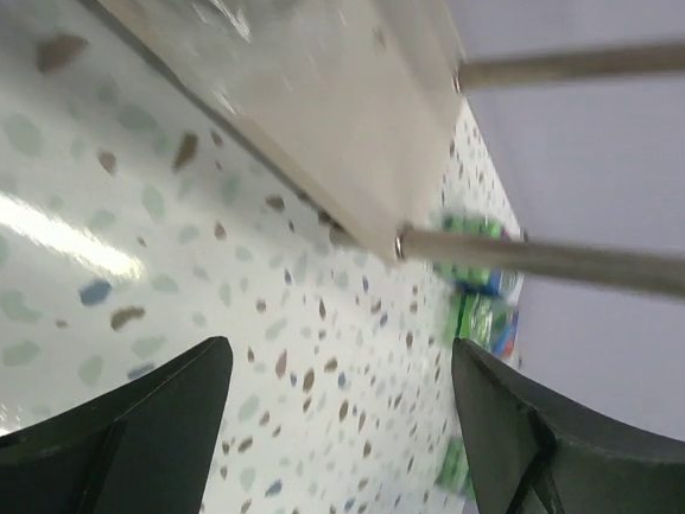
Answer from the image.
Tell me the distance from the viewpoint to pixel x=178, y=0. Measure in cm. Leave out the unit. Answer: 18.4
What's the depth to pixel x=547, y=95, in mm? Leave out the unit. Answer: 544
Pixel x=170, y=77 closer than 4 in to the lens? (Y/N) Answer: N
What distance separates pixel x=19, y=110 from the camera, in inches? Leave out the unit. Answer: 7.9
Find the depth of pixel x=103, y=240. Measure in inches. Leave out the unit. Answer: 9.3
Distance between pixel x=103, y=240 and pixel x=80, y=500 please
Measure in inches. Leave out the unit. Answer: 7.5
